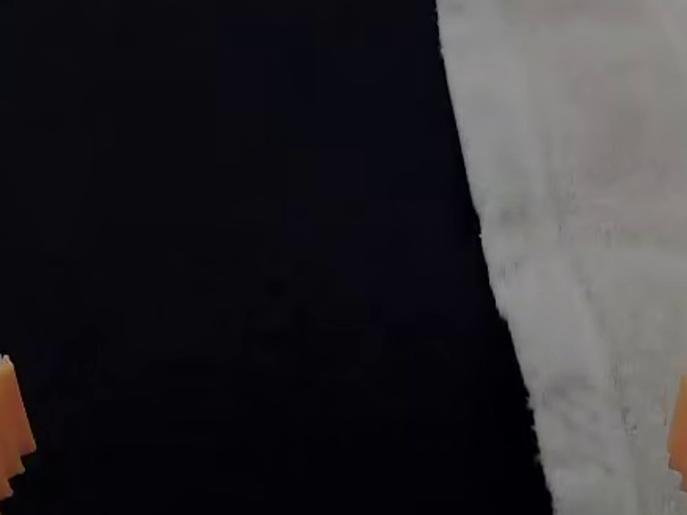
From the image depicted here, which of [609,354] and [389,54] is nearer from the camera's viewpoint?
[609,354]

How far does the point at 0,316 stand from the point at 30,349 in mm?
13

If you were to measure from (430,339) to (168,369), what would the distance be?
0.192 feet

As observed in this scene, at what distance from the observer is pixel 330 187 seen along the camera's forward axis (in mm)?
210

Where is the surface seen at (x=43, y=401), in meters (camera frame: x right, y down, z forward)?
(-0.070, 0.033, 0.187)

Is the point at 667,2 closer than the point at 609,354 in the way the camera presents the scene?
No

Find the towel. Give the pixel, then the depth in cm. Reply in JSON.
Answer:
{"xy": [661, 162], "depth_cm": 20.4}

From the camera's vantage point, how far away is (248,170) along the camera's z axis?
0.703ft

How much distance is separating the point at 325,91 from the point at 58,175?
7.4 centimetres

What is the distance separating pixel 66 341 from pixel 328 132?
0.274ft

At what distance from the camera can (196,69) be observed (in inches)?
9.14

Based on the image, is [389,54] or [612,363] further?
[389,54]

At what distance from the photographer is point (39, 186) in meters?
0.22

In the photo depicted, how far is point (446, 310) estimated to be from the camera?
192 millimetres

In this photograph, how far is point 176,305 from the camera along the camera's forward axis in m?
0.20

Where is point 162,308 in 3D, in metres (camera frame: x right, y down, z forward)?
(-0.042, 0.012, 0.197)

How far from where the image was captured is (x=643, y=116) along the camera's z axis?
0.21 meters

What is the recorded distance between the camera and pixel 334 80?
0.23m
